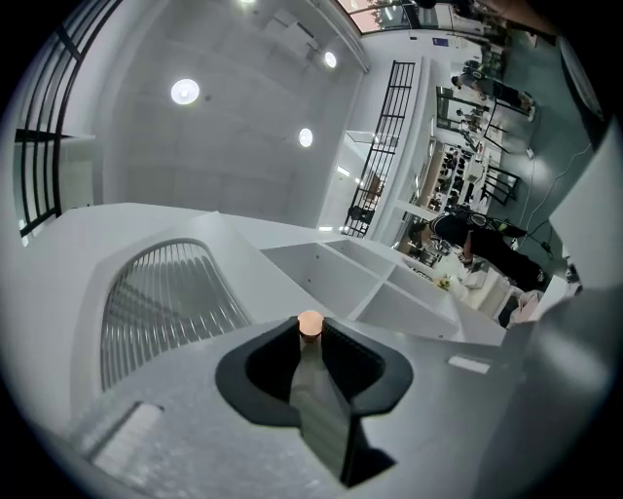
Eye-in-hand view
How far away from the viewer does point column 313, row 190 sit (meters)?

Depth: 5.81 metres.

When you look at this photo, can you tell me which of the two, the small copper knob located at column 310, row 324 or point column 359, row 296, is positioned farther away from the camera that took it?

Point column 359, row 296.

Does point column 281, row 327 appear closer to the camera than point column 398, row 215 in this picture? Yes or no?

yes

How far away from the viewer does point column 337, row 130 sit (meters)?

Roughly 5.03 metres.

Compute the depth of point column 239, row 163 in camera coordinates. In meters, please.

Its depth is about 3.78 metres.

